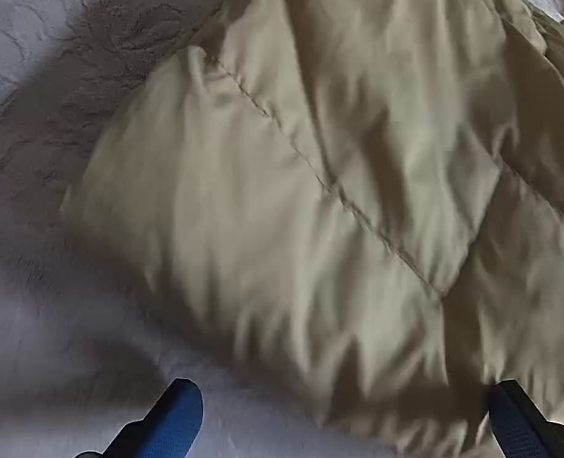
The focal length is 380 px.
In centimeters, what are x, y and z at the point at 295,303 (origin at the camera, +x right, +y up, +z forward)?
(0.3, -1.9, 9.6)

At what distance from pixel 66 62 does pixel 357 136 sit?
0.385 ft

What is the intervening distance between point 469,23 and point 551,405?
0.504 feet

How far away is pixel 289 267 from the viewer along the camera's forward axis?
0.314 feet

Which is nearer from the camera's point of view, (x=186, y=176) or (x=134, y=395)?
(x=186, y=176)

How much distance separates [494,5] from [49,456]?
0.255 metres

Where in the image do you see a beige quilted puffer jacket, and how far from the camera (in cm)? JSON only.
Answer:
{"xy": [372, 176], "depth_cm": 11.0}

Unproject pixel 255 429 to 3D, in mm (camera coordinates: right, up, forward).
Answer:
(-12, -75, 132)

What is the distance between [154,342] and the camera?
0.411ft

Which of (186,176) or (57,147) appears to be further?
(57,147)

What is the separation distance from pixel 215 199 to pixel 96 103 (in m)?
0.081

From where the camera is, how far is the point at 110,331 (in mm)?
120

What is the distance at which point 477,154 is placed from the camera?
0.126 metres

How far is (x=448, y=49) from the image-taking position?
12.6 centimetres

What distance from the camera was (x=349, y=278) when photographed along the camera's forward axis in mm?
103

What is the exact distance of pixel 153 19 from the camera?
14.2 centimetres

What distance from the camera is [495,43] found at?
128 mm

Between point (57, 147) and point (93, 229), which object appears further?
point (57, 147)
